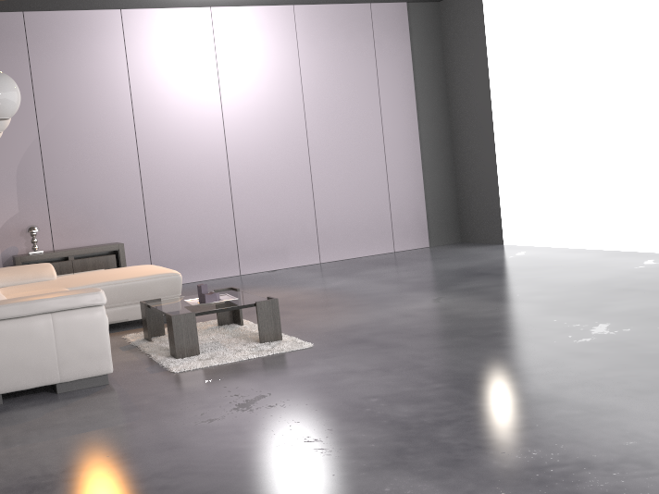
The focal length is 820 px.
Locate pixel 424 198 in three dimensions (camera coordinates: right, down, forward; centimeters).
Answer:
(117, -60, 1022)

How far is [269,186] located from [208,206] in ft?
2.51

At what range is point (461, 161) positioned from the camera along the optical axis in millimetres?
10263

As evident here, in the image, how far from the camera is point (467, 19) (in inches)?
385

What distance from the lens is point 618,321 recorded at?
4897 millimetres

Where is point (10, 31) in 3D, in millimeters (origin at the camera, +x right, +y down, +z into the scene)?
(-3221, -2177, 8092)

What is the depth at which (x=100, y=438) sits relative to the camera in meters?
3.49

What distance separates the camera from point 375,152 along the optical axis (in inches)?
390

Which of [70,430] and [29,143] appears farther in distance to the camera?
[29,143]

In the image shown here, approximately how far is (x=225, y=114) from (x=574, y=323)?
5250 millimetres

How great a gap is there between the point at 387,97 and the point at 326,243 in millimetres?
1932

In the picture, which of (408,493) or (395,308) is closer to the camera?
(408,493)

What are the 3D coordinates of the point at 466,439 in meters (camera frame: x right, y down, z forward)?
(0.50, 0.71, 3.08)

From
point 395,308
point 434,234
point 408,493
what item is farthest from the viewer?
point 434,234

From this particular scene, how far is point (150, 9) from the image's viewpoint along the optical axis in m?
8.69

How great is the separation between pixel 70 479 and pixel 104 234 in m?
5.82

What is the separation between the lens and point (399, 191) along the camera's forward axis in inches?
396

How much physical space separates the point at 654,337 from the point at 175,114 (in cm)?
589

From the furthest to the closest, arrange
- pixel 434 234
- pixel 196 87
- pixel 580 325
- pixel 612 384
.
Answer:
pixel 434 234 → pixel 196 87 → pixel 580 325 → pixel 612 384

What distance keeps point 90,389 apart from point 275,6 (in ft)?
19.8

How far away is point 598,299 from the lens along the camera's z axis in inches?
223

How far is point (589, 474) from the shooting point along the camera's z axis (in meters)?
2.66

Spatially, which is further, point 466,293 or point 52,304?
point 466,293
